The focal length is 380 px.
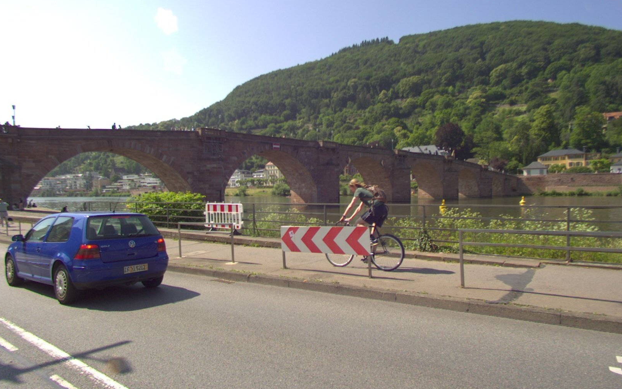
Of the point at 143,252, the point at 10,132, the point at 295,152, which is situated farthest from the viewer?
the point at 295,152

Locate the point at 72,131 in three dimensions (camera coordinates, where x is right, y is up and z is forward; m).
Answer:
(-29.65, 7.57, 46.01)

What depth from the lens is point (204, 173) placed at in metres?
58.6

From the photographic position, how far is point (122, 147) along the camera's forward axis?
5058 centimetres

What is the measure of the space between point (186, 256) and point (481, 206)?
6.63 metres

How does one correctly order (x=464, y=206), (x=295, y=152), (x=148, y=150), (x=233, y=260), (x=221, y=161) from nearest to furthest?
(x=464, y=206)
(x=233, y=260)
(x=148, y=150)
(x=221, y=161)
(x=295, y=152)

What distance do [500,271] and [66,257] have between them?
7.39 m

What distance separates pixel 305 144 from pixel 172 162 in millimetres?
28090

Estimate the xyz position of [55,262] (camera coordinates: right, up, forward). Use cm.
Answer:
(-411, -106, 590)

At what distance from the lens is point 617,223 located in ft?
23.7

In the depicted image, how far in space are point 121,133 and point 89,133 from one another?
398 centimetres

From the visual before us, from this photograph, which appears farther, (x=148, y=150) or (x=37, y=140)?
(x=148, y=150)

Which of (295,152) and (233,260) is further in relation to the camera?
(295,152)

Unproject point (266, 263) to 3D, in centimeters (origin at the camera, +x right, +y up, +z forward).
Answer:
(-96, -142, 809)

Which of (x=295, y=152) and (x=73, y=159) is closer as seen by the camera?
(x=73, y=159)

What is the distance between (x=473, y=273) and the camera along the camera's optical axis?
7298mm

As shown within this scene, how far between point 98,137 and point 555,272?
52.9 metres

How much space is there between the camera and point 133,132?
2025 inches

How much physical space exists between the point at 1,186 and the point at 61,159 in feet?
24.3

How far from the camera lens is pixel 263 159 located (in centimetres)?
7741

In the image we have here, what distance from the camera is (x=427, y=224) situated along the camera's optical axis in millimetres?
12678

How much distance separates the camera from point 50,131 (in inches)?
1748

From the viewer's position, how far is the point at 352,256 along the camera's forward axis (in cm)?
697
